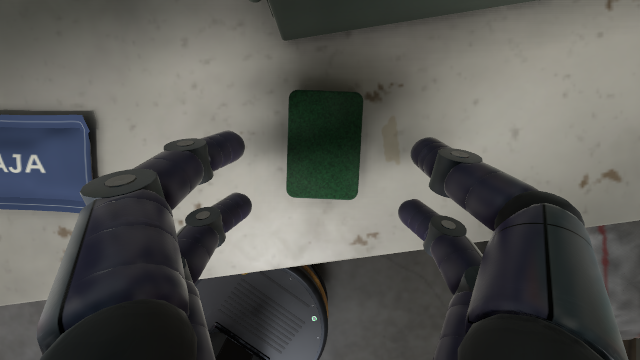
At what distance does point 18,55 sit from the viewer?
0.751 ft

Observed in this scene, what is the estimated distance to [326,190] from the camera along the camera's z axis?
0.21 metres

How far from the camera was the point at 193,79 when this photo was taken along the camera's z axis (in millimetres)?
229

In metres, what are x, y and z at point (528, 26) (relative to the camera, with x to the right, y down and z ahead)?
(0.199, -0.146, 0.221)

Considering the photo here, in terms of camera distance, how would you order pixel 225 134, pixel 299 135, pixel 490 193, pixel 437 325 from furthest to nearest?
pixel 437 325
pixel 299 135
pixel 225 134
pixel 490 193

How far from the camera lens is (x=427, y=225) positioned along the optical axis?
0.14 meters

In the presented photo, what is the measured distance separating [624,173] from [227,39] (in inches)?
16.48

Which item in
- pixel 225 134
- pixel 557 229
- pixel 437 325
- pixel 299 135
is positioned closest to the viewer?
pixel 557 229

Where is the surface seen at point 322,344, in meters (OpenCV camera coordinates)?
(0.010, 0.639, 0.898)

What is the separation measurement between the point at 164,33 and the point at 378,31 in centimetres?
20.8

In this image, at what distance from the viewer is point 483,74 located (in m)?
0.23

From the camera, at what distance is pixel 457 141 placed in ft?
0.76

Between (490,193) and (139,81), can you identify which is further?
(139,81)

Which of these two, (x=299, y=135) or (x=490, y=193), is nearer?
(x=490, y=193)

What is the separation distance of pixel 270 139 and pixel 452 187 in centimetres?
17.6

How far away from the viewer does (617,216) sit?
0.24m

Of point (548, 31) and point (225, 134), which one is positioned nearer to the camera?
point (225, 134)

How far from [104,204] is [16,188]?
11.50 inches

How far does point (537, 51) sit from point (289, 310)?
3.164 feet

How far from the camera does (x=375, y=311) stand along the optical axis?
1.16 metres

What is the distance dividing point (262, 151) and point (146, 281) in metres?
0.20

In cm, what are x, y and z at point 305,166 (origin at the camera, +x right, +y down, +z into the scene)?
(-1.3, -1.2, 20.5)

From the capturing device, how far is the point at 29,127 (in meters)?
0.23
